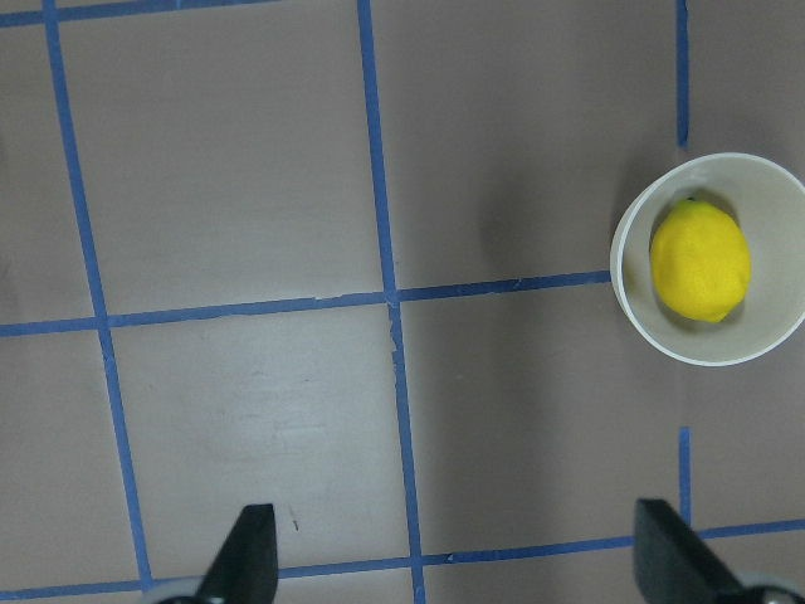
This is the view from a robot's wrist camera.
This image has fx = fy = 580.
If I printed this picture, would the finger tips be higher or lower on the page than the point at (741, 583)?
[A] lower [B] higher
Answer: B
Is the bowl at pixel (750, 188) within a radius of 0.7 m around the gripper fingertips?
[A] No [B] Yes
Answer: B
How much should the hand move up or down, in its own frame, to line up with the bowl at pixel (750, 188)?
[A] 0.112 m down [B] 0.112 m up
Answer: B
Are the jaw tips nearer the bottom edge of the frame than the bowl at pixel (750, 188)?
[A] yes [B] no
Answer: A
